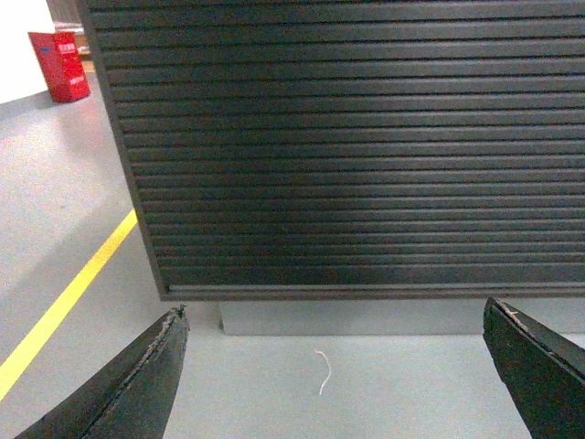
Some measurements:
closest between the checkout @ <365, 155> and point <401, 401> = The checkout @ <365, 155>.
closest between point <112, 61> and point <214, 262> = Point <112, 61>.
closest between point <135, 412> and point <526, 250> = Point <135, 412>.
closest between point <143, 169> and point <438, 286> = Point <143, 169>.
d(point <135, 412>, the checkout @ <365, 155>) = 512 millimeters.
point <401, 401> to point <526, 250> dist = 347 millimeters.
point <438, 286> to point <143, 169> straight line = 544 millimeters.
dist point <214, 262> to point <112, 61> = 344 millimeters.
